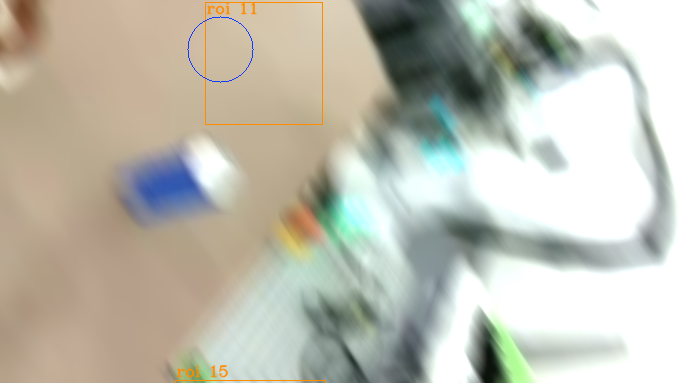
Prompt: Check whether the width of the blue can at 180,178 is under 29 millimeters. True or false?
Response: False.

